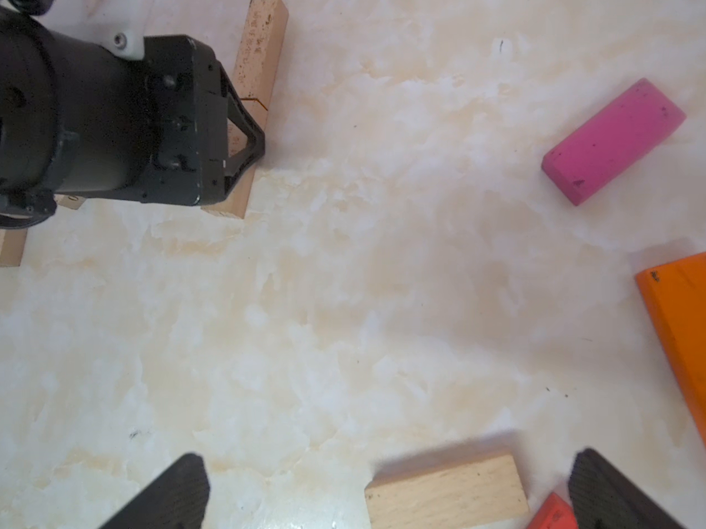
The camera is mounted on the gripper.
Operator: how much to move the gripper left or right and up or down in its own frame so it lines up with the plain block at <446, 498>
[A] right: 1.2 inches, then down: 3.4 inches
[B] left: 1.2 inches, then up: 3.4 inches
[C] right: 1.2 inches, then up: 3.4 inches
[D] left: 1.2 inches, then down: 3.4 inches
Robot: [A]
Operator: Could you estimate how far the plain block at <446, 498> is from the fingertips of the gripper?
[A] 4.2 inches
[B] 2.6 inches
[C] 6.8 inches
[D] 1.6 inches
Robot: [A]
